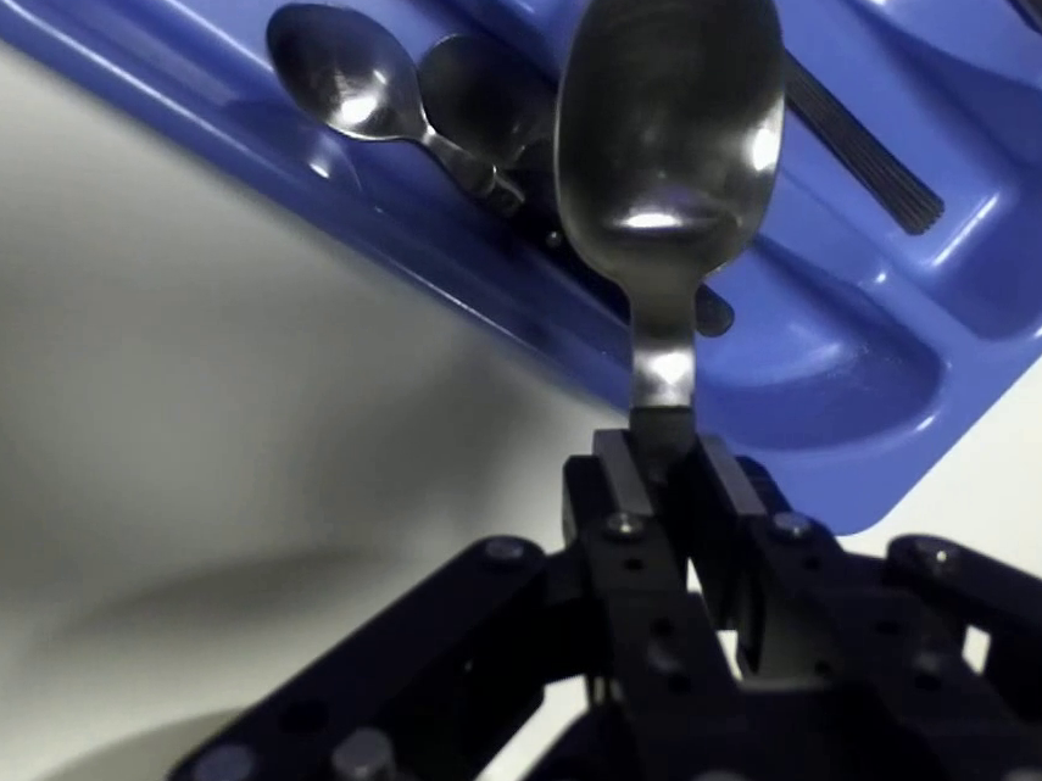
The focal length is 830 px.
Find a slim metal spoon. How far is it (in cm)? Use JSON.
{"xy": [672, 84], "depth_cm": 15.4}
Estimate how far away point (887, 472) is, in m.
0.271
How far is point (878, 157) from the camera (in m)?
0.264
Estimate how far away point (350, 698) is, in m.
0.091
